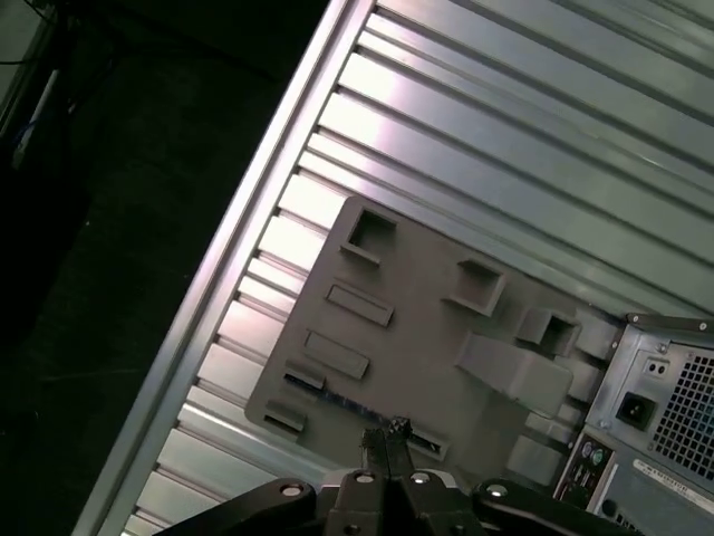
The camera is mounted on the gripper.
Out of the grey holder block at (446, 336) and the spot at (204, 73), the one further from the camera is the spot at (204, 73).
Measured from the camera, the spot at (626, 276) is 38 cm away.
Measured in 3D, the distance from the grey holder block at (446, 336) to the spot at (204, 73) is 115 cm.
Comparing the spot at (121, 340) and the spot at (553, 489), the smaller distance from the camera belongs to the spot at (553, 489).
